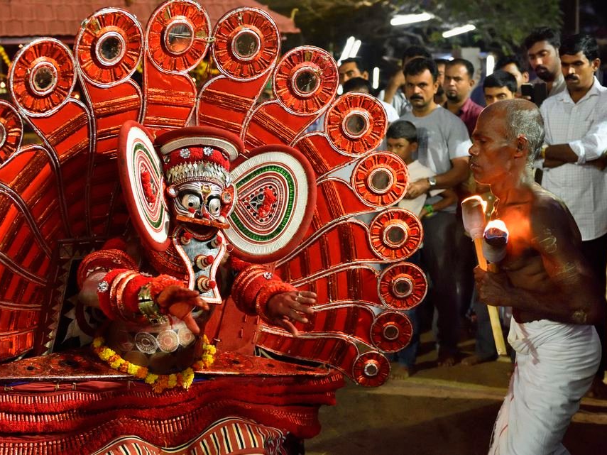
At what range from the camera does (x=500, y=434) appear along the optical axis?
292 cm

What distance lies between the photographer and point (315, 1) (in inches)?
544

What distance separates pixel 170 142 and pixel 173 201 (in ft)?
0.65

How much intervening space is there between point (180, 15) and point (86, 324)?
1.15m

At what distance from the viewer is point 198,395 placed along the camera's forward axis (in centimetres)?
290

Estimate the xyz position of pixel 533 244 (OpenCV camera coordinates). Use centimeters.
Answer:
(73, 5, 268)

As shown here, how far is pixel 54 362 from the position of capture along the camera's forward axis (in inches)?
112

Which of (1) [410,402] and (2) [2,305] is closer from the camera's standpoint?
(2) [2,305]

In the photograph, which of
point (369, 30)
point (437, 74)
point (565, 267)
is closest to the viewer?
point (565, 267)

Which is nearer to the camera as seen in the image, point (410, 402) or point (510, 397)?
point (510, 397)

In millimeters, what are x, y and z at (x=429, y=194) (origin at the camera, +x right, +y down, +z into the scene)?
(774, -200, 5134)

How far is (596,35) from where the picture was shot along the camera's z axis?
15627mm

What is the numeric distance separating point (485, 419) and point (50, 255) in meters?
2.58

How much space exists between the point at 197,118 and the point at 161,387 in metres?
0.96

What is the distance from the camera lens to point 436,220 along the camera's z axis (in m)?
5.21

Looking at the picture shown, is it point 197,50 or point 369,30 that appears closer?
point 197,50

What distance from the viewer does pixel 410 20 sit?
1491cm

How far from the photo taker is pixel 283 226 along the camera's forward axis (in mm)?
2974

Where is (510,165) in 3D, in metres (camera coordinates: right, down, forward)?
(0.69, -0.21, 2.81)

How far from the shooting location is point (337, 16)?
575 inches

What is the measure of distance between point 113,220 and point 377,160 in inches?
39.4

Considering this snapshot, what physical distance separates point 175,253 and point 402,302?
3.00ft

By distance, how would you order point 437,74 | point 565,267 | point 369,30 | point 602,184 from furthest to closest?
point 369,30
point 437,74
point 602,184
point 565,267
